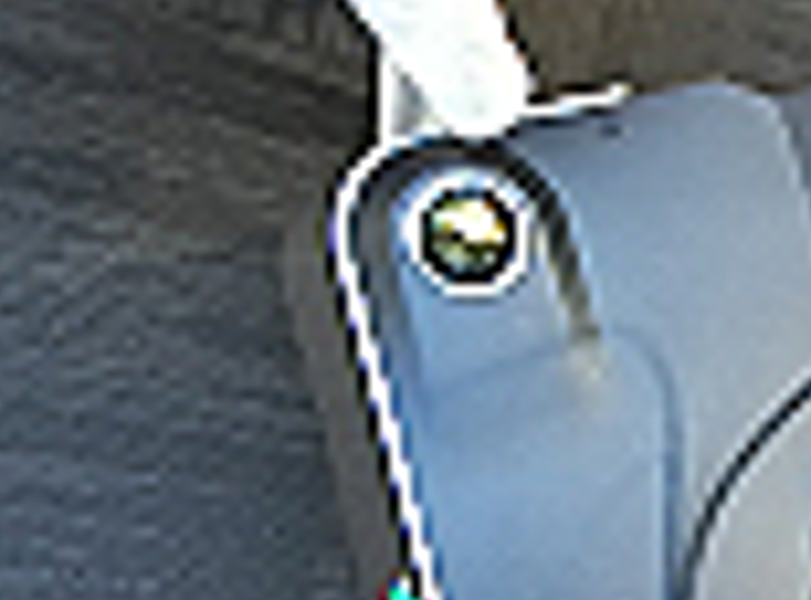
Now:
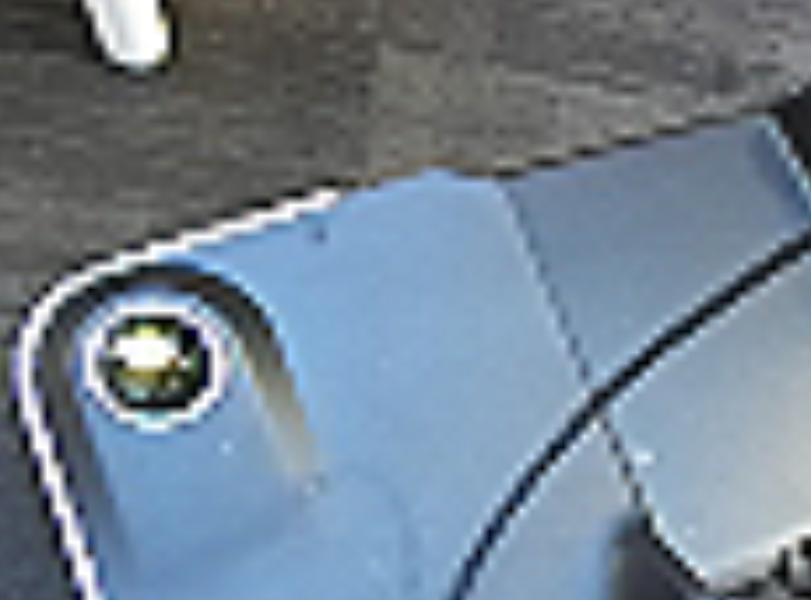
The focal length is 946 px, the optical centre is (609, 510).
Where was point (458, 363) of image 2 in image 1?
[729, 269]
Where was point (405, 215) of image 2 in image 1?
[691, 120]
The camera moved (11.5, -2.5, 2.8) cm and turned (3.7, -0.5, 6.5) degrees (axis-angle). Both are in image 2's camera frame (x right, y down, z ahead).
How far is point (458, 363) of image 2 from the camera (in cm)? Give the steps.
Same point in image 1: (729, 269)
Lens distortion: small
Without the rotation = (729, 269) rotated by (-3.7, 0.5, -6.5) degrees = (711, 320)
Parallax in x = 711 - 458 = 253 px
Pixels from centre = 711 - 609 = 102 px
Depth = (focal length * move right - pixels from centre * move ahead) / parallax = (946 * 11.5 - 102 * 2.8) / 253 = (10879 - 285.6) / 253 = 10593.4 / 253 = 41.9 cm
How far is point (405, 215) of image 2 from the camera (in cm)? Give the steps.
Same point in image 1: (691, 120)
Lens distortion: small
Without the rotation = (691, 120) rotated by (-3.7, 0.5, -6.5) degrees = (657, 182)
Parallax in x = 657 - 405 = 252 px
Pixels from centre = 657 - 609 = 48 px
Depth = (focal length * move right - pixels from centre * move ahead) / parallax = (946 * 11.5 - 48 * 2.8) / 252 = (10879 - 134.4) / 252 = 10744.6 / 252 = 42.6 cm
